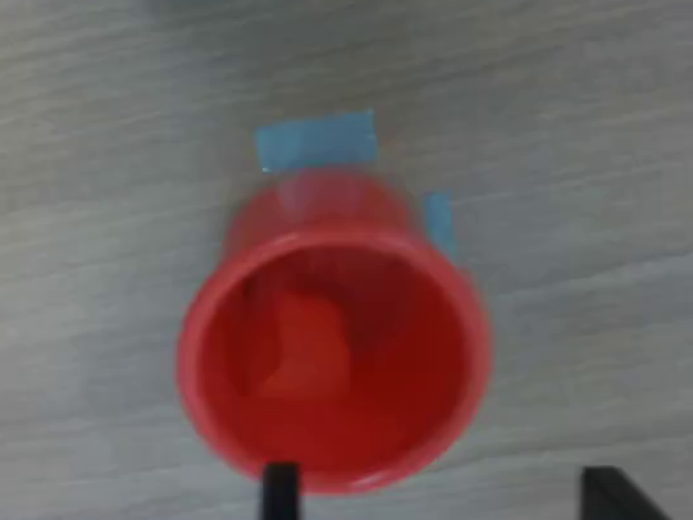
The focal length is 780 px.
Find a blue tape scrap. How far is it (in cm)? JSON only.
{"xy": [343, 138], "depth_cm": 28.7}
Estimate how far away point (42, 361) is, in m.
0.324
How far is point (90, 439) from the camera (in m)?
0.338
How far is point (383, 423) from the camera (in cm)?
26.9
